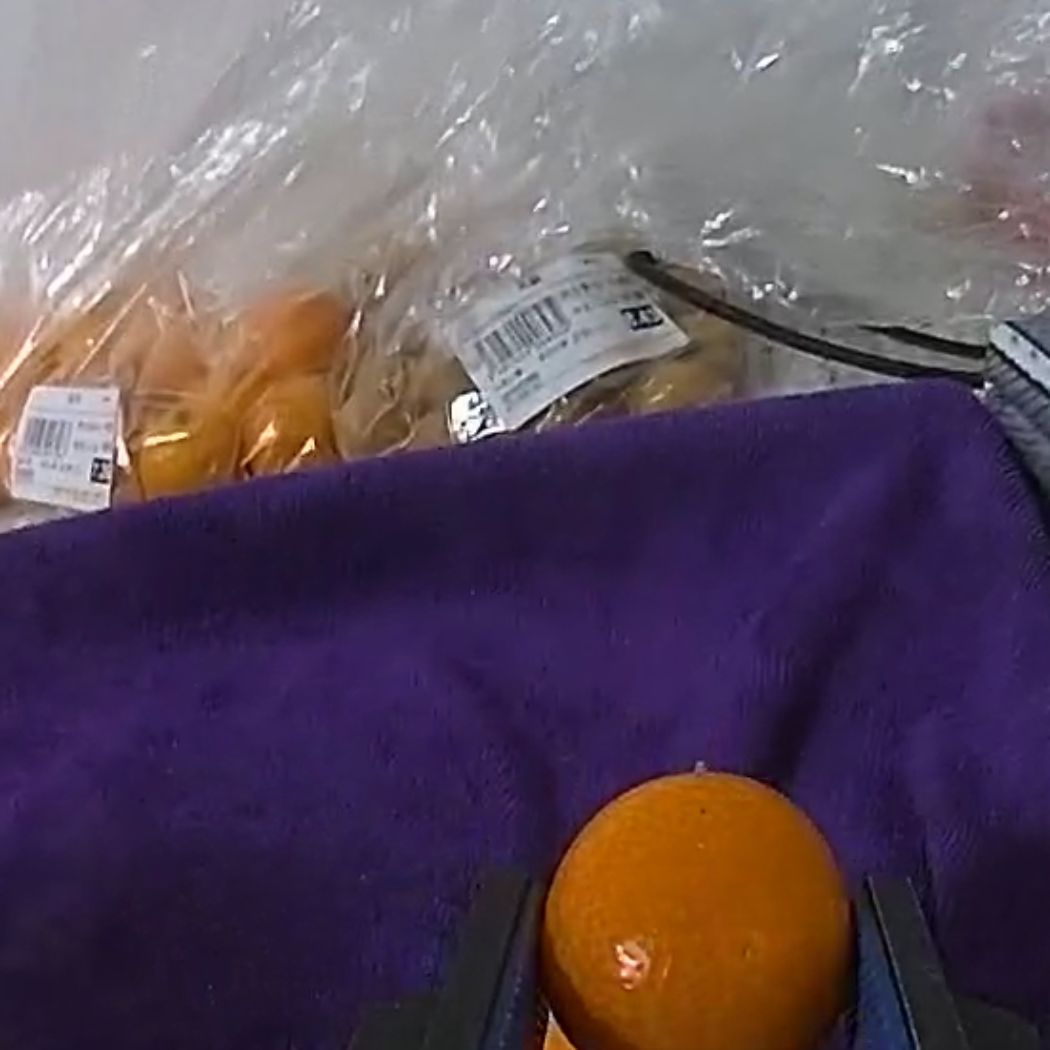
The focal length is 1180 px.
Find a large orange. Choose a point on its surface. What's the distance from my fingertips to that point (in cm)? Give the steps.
Where the fingertips would meet: at (705, 937), depth ≈ 12.9 cm
Large orange: at (700, 927), depth ≈ 10.4 cm
Forward = object depth - fingertip depth = 10.4 - 12.9 = -2.5 cm
Right of the fingertips ≈ -0.1 cm
Down from the fingertips ≈ -0.8 cm
Straight-line distance = sqrt(forward^2 + right^2 + down^2) = sqrt((-2.5)^2 + (-0.1)^2 + (-0.8)^2) = 2.6 cm
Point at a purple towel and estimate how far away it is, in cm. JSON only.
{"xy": [119, 807], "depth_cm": 23.4}
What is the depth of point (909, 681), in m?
0.213
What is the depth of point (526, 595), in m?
0.251
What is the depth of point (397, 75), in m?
0.323
